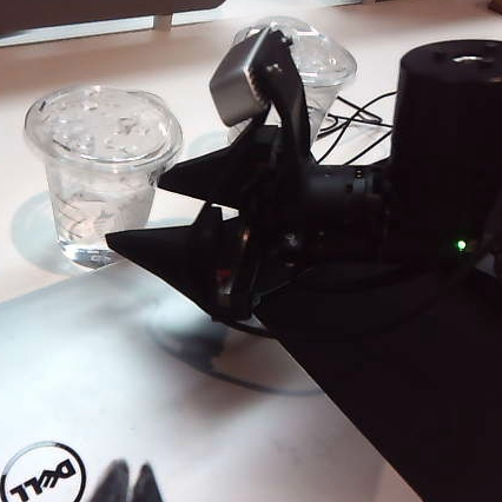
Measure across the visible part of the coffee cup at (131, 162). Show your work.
Physical size: about 8.8 cm
Edge pixels: (48, 188), (182, 147)
Size in pixels = sqrt((182 - 48)^2 + (188 - 147)^2) = 140 px
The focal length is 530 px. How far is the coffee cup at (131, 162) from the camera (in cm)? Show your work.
Depth = focal length * physical size / size in pixels = 530 * 8.8 / 140 = 33.3 cm
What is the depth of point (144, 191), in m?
0.33
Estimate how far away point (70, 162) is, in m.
0.30
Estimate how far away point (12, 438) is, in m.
0.27
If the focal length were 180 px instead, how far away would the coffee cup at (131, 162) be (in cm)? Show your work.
Depth = focal length * physical size / size in pixels = 180 * 8.8 / 140 = 11.3 cm
